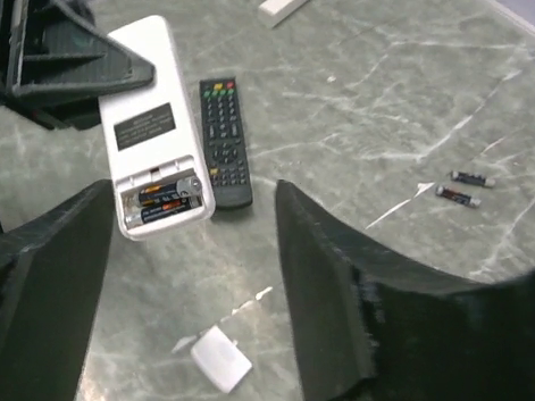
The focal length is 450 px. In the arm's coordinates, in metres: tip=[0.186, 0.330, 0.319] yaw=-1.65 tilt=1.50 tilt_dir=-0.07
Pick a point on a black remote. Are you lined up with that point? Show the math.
Black remote: at (224, 138)
Going straight down, the gripper lands at: (227, 357)
Error right in the image ≈ 0.001 m
Error up in the image ≈ 0.225 m
Image right, in the arm's axes = (cos(yaw), sin(yaw)) = (cos(-1.65), sin(-1.65)) = (-0.079, -0.997)
Image up, in the arm's axes = (-sin(yaw), cos(yaw)) = (0.997, -0.079)
Move = error right × image right + error up × image up = 0.001 × (-0.079, -0.997) + 0.225 × (0.997, -0.079) = (0.224, -0.019) m
Goal = tip + move = (0.186, 0.330) + (0.224, -0.019) = (0.410, 0.311) m
Distance to move = √(0.224² + (-0.019)²) = 0.225 m
Lined up (within 0.02 m)? 0.225 ≥ 0.02, so no
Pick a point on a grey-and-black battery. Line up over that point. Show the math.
Grey-and-black battery: at (189, 186)
Going straight down, the gripper lands at: (227, 357)
Error right in the image ≈ -0.010 m
Error up in the image ≈ 0.043 m
Image right, in the arm's axes = (cos(yaw), sin(yaw)) = (cos(-1.65), sin(-1.65)) = (-0.079, -0.997)
Image up, in the arm's axes = (-sin(yaw), cos(yaw)) = (0.997, -0.079)
Move = error right × image right + error up × image up = -0.010 × (-0.079, -0.997) + 0.043 × (0.997, -0.079) = (0.044, 0.007) m
Goal = tip + move = (0.186, 0.330) + (0.044, 0.007) = (0.230, 0.337) m
Distance to move = √(0.044² + 0.007²) = 0.045 m
Already lined up (within 0.02 m)? 0.045 ≥ 0.02, so no
